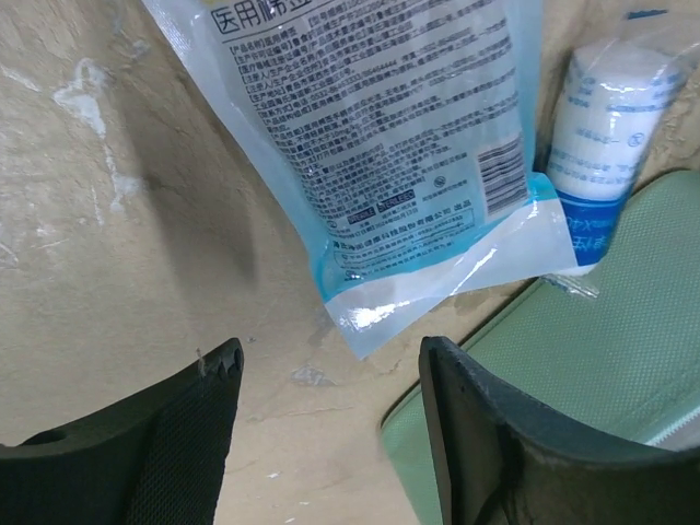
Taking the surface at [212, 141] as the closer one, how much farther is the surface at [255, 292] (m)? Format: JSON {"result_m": 0.041}
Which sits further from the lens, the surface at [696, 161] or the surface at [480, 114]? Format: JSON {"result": "surface at [696, 161]"}
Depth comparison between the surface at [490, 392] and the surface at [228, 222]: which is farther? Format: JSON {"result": "surface at [228, 222]"}
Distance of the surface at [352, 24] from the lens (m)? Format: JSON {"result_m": 0.109}
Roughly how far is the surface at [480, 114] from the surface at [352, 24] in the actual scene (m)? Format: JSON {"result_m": 0.044}
